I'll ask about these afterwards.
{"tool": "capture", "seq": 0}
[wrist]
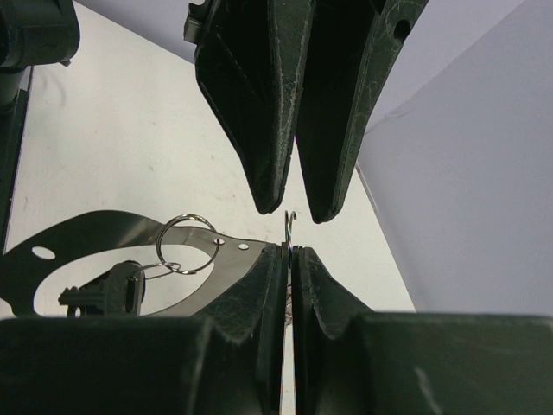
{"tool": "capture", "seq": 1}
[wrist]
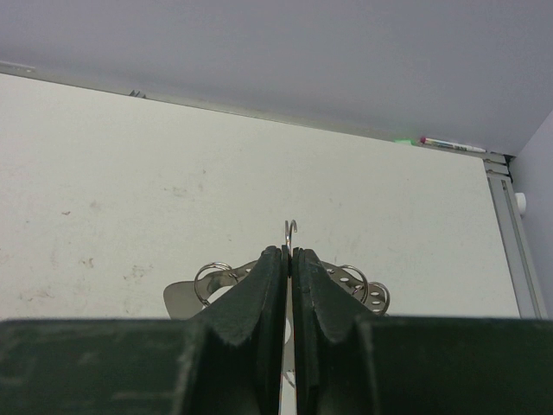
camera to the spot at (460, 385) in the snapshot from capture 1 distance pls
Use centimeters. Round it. 3
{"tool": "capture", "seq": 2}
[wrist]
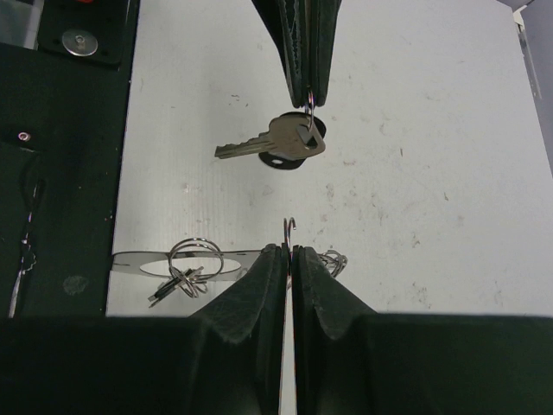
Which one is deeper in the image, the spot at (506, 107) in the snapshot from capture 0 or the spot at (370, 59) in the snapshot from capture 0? spot at (506, 107) in the snapshot from capture 0
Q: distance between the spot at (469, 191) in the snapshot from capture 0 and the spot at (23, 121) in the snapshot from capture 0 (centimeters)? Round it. 77
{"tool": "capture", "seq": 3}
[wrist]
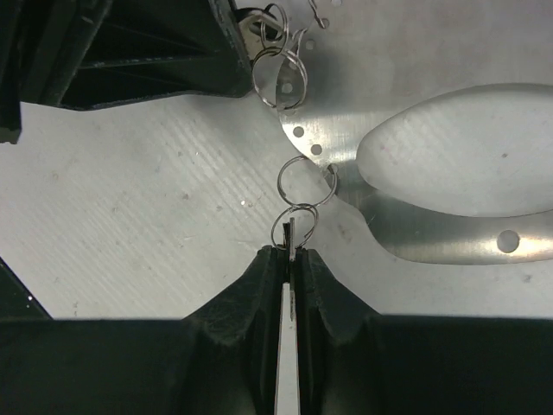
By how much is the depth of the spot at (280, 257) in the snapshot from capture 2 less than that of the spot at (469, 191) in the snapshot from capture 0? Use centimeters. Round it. 63
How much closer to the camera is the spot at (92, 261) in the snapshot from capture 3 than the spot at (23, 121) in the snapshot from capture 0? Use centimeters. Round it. 20
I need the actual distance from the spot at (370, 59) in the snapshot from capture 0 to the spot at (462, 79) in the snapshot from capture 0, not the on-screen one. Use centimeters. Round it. 82
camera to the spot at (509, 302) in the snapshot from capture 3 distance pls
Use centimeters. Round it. 16
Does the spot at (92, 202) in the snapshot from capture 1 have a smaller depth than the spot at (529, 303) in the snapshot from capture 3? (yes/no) no
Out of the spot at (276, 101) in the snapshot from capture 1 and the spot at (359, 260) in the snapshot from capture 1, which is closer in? spot at (359, 260) in the snapshot from capture 1
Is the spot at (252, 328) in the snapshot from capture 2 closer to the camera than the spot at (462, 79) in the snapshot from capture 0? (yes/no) yes
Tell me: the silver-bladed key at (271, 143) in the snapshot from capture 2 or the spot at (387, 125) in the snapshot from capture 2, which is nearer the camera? silver-bladed key at (271, 143) in the snapshot from capture 2
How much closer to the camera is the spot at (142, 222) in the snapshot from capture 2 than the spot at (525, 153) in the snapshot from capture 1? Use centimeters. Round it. 33
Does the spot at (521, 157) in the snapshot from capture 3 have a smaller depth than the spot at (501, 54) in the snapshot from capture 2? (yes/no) yes
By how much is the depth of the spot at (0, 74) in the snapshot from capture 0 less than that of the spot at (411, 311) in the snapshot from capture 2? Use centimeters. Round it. 10
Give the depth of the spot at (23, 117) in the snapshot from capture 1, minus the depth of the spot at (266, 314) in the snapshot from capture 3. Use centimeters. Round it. 58
